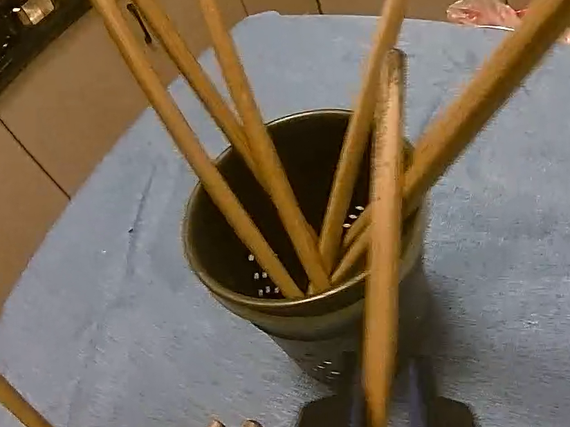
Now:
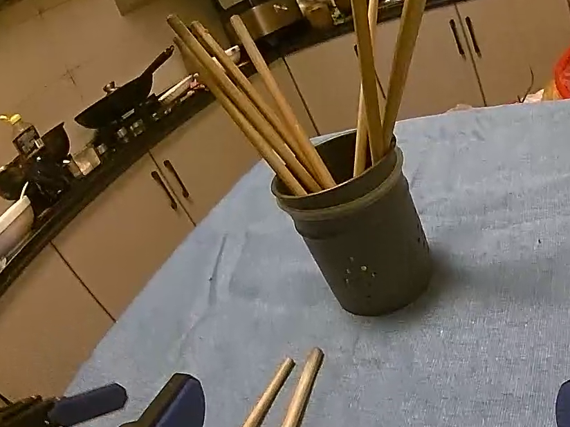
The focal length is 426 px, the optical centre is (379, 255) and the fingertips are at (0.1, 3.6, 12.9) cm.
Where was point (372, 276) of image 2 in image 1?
[337, 367]
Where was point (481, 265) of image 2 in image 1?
[495, 343]
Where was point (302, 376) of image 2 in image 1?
out of view
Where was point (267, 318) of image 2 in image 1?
[192, 334]
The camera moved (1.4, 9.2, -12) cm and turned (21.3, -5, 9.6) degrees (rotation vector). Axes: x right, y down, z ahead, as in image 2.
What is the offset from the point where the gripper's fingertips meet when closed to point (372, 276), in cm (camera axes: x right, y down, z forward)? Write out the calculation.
Same point in image 1: (337, 367)
Lens distortion: small
Corrected for the turn = (337, 367) rotated by (-21.3, 5, -9.6) degrees = (408, 567)
Parallax in y = 567 − 276 = 291 px
Pixels from centre = 567 − 255 = 312 px
Depth = (focal length × move down − pixels from centre × move ahead) / parallax = (426 × 9.2 − 312 × (-12)) / 291 = (3919.2 − (-3744)) / 291 = 7663.2 / 291 = 26.3 cm
Right of the camera = (x − centre x) × depth / focal length = (372 − 379) × 26.3 / 426 = -0.4 cm
Down from the camera = (y − centre y) × depth / focal length = (276 − 255) × 26.3 / 426 = 1.3 cm
Offset = (right, down, depth) − fingertips = (-0.4, 1.3, 26.3) − (0.1, 3.6, 12.9) = (-0.5, -2.3, 13.4) cm
Is that point where the fingertips would close? no
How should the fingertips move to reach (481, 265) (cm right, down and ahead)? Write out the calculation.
Same point in image 1: (495, 343)
Lens distortion: small
Corrected for the turn = (495, 343) rotated by (-21.3, 5, -9.6) degrees = (589, 507)
Parallax in y = 507 − 265 = 242 px
Pixels from centre = 507 − 255 = 252 px
Depth = (focal length × move down − pixels from centre × move ahead) / parallax = (426 × 9.2 − 252 × (-12)) / 242 = (3919.2 − (-3024)) / 242 = 6943.2 / 242 = 28.7 cm
Right of the camera = (x − centre x) × depth / focal length = (481 − 379) × 28.7 / 426 = 6.9 cm
Down from the camera = (y − centre y) × depth / focal length = (265 − 255) × 28.7 / 426 = 0.7 cm
Offset = (right, down, depth) − fingertips = (6.9, 0.7, 28.7) − (0.1, 3.6, 12.9) = (6.8, -2.9, 15.8) cm
Is that point where the fingertips would close? no
